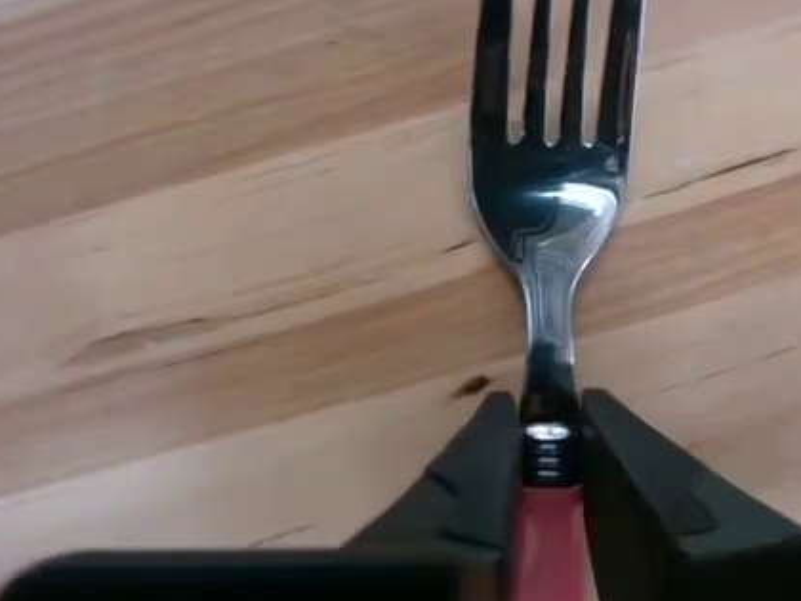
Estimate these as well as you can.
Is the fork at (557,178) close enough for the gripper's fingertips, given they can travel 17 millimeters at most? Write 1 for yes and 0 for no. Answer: 0
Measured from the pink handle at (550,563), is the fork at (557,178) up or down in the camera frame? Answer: up
